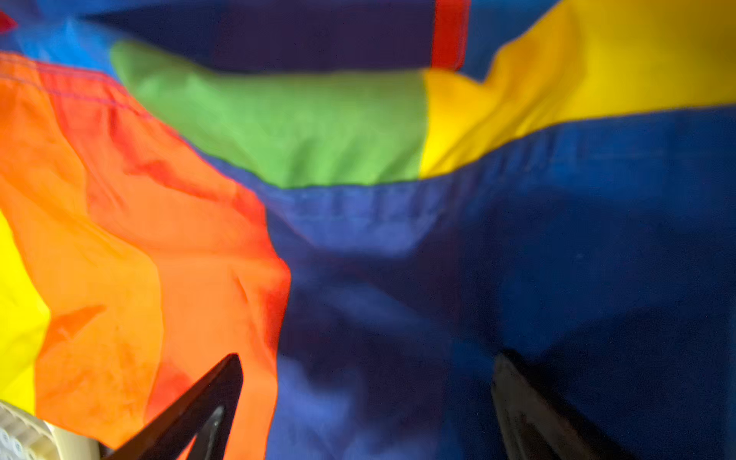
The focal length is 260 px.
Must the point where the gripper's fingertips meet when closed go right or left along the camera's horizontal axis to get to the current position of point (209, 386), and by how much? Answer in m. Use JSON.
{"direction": "left", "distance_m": 0.045}

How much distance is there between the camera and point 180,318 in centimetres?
12.6

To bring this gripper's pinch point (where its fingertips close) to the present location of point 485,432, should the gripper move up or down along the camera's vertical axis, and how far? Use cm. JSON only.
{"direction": "down", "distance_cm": 2.2}

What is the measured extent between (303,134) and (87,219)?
0.12 metres

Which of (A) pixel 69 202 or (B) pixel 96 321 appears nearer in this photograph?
(A) pixel 69 202

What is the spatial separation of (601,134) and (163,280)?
0.18 m

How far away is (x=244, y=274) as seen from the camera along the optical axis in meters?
0.11

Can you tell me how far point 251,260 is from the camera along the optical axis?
112 mm

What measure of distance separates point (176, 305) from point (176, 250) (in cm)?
3.1

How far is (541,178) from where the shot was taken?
0.08 m

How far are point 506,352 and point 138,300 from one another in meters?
0.17

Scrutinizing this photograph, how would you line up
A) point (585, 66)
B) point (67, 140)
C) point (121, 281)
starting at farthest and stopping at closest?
1. point (121, 281)
2. point (67, 140)
3. point (585, 66)

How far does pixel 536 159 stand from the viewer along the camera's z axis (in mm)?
79

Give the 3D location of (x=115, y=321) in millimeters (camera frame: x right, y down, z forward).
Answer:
(-129, 48, 134)

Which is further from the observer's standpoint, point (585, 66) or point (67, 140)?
point (67, 140)

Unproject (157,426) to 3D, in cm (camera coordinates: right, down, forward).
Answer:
(-5.1, 4.7, 6.4)

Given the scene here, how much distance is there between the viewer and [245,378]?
4.79 inches

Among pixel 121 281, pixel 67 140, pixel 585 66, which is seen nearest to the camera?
pixel 585 66

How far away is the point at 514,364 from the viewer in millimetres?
83

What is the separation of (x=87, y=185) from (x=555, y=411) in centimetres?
17.4

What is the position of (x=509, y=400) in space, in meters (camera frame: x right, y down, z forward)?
(0.046, 0.053, 0.082)

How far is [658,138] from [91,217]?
0.20 meters

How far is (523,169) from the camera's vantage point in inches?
3.17

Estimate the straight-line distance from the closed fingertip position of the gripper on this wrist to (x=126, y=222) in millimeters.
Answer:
108

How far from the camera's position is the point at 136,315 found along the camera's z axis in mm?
131

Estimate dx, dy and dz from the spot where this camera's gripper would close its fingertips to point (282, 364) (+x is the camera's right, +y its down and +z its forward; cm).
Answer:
(-3.4, 0.8, 1.9)

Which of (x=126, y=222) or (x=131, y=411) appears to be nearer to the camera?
(x=126, y=222)
